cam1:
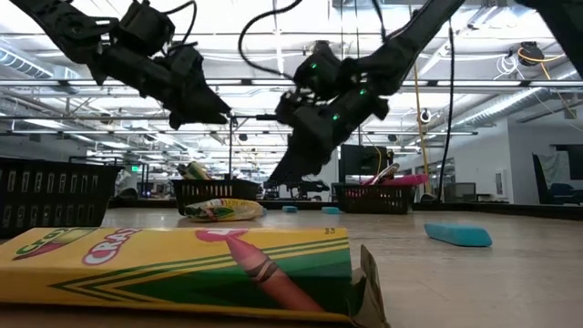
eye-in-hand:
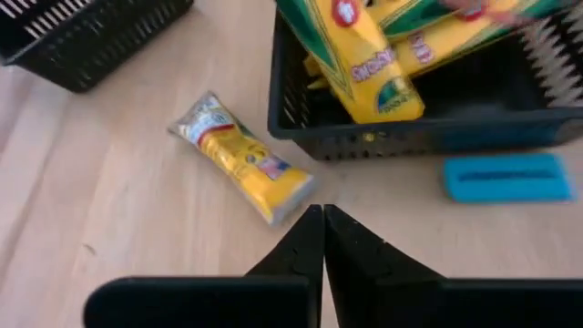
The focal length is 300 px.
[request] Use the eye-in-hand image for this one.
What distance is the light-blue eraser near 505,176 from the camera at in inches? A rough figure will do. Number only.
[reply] 6
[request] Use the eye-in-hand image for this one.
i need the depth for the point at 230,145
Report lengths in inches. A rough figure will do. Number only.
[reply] 7
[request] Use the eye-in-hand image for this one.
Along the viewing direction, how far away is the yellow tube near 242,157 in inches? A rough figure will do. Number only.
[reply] 6
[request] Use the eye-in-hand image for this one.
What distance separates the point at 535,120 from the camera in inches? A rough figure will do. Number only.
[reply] 5
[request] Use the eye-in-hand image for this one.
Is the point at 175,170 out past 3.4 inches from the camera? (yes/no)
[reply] Yes.
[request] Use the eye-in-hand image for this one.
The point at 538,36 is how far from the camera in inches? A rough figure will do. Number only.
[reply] 6
